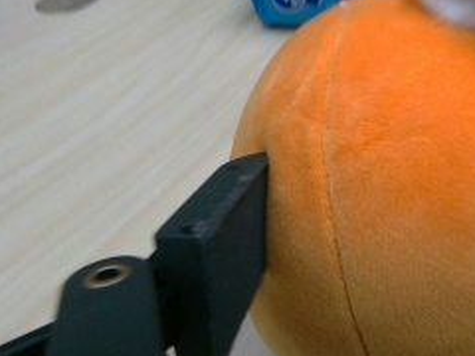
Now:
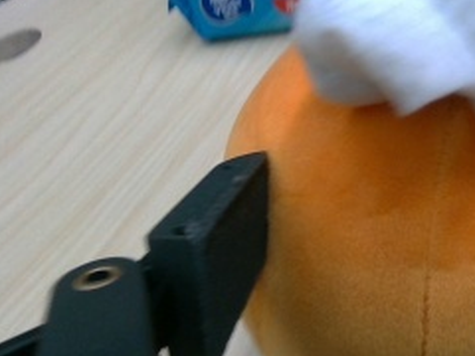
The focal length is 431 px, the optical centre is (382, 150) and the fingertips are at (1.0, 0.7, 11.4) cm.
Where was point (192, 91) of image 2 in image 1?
[250, 70]
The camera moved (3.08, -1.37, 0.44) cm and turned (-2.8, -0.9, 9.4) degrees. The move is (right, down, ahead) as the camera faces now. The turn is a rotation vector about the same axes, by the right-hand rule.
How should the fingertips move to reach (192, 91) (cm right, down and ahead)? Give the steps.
Match in image 1: (250, 70)
Lens distortion: small
Corrected for the turn = (250, 70) rotated by (2.8, 0.9, -9.4) degrees = (243, 71)
Disparity in x = 243 − 192 = 51 px
Pixels from centre = 243 − 382 = -139 px
Depth = (focal length × move right − pixels from centre × move ahead) ÷ disparity = (431 × 3.08 − (-139) × 0.44) ÷ 51 = (1327.48 − (-61.16)) ÷ 51 = 1388.64 ÷ 51 = 27.2 cm
Right of the camera = (x − centre x) × depth ÷ focal length = (192 − 382) × 27.2 ÷ 431 = -12.0 cm
Down from the camera = (y − centre y) × depth ÷ focal length = (91 − 150) × 27.2 ÷ 431 = -3.7 cm
Offset = (right, down, depth) − fingertips = (-12.0, -3.7, 27.2) − (1.0, 0.7, 11.4) = (-13.0, -4.4, 15.8) cm
Is that point where the fingertips would close? no
